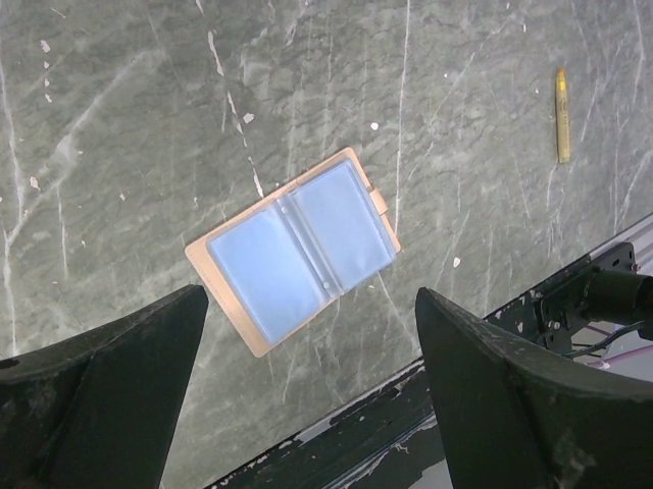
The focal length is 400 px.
Operator: With the holder at column 292, row 250 as zero, what's the depth of the spot at pixel column 631, row 33?
Robot: Around 200 millimeters deeper.
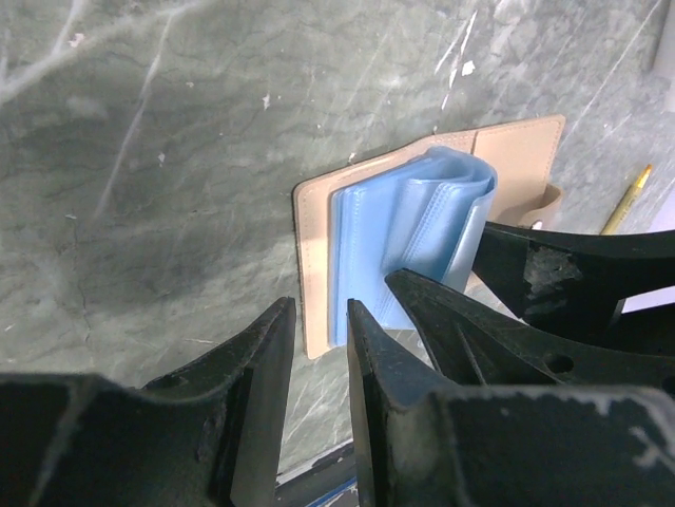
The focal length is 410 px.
Operator: With the spot at pixel column 72, row 399 as zero, what's the depth of the thin yellow stick at column 628, row 199?
Robot: Around 416 millimeters deeper.
